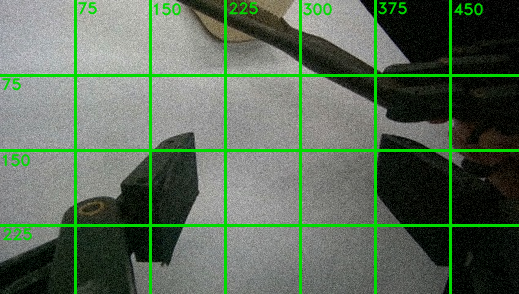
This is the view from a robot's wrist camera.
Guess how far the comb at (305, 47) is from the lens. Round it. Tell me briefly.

Approximately 0.15 metres.

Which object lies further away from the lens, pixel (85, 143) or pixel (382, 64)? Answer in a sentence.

Pixel (382, 64) lies farther out.

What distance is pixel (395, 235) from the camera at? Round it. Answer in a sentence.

Pixel (395, 235) sits about 0.25 metres away.

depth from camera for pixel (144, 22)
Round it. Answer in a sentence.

Its depth is about 0.22 metres.

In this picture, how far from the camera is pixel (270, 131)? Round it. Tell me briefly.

Around 0.23 metres.

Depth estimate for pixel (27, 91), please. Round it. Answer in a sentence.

I'd estimate 0.15 metres.

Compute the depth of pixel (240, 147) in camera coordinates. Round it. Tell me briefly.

Roughly 0.21 metres.

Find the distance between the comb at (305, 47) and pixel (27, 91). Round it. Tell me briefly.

About 0.16 metres.

